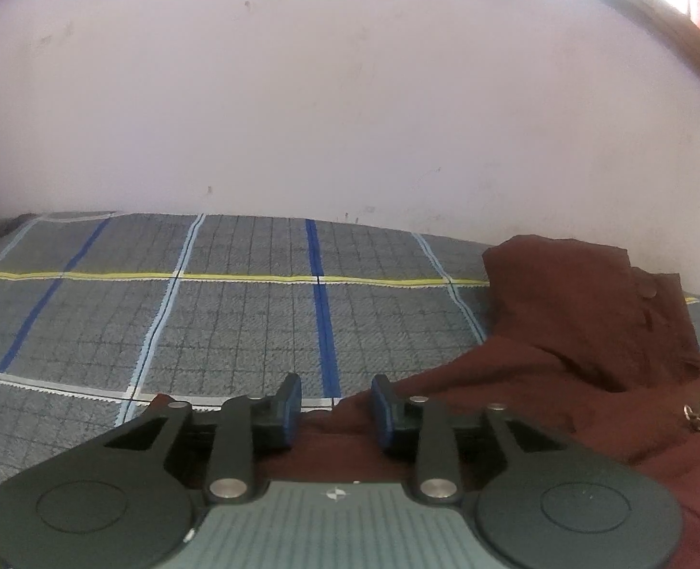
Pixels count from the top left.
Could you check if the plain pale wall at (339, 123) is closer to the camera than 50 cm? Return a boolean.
true
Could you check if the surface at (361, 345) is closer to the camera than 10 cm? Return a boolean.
false
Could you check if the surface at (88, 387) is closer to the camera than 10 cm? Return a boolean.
false
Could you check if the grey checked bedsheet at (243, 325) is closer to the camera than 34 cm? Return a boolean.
true
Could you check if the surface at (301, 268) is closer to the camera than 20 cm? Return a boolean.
false
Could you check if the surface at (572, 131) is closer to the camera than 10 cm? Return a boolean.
false
